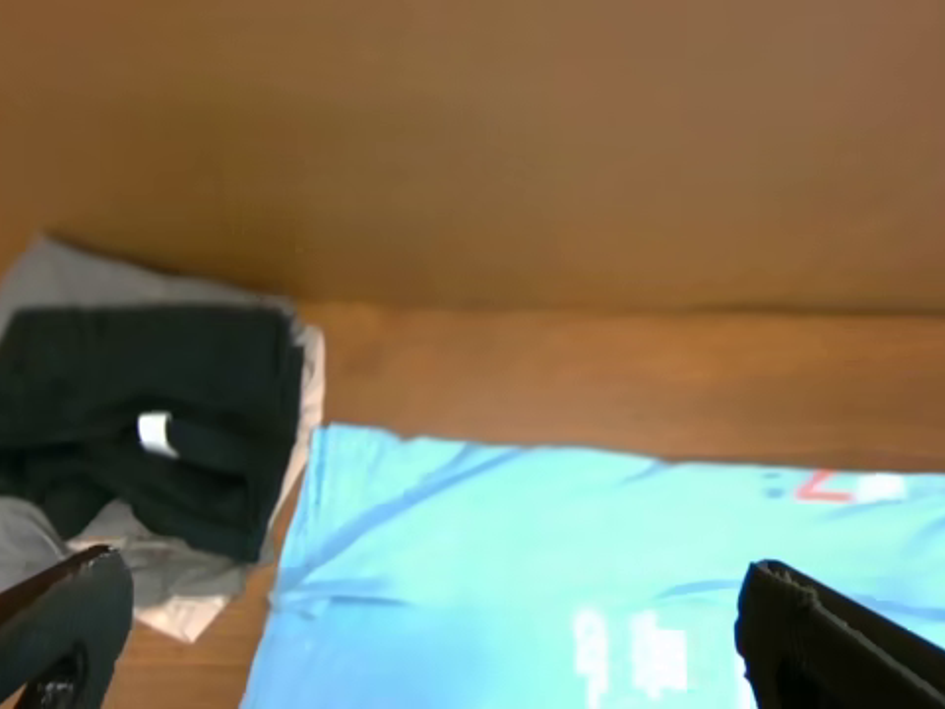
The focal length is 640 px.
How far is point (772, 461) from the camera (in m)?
0.599
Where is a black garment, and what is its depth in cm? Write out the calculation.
Pixel: (87, 367)
Opposite edges: (98, 510), (123, 307)
Size in the image = sqrt((123 - 98)^2 + (510 - 307)^2) = 205 px
Actual size ≈ 15.3 cm
Distance = focal length * actual size / size in the image = 640 * 15.3 / 205 = 47.8 cm
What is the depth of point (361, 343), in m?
0.633
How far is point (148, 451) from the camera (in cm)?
45.2
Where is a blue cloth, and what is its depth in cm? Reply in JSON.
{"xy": [510, 578], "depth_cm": 53.4}
